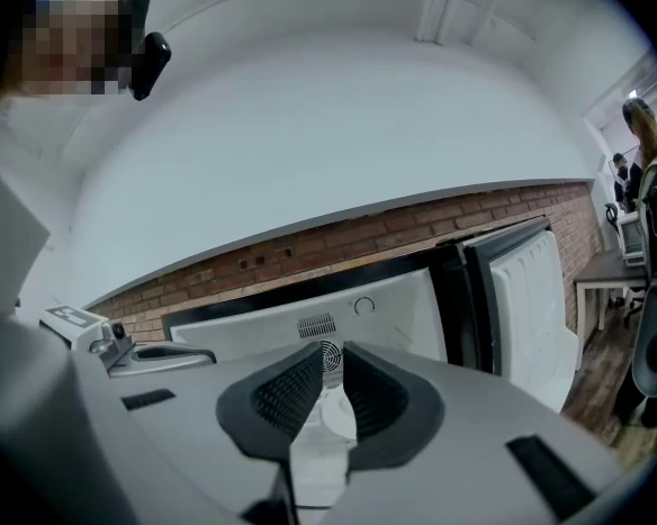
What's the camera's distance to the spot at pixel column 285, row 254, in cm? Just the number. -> 62
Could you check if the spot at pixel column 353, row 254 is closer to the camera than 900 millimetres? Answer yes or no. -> yes
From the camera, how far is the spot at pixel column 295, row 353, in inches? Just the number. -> 3
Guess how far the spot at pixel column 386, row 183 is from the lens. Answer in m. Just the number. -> 0.50
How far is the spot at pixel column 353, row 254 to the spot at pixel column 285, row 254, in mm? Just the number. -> 254
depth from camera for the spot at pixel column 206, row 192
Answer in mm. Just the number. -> 536
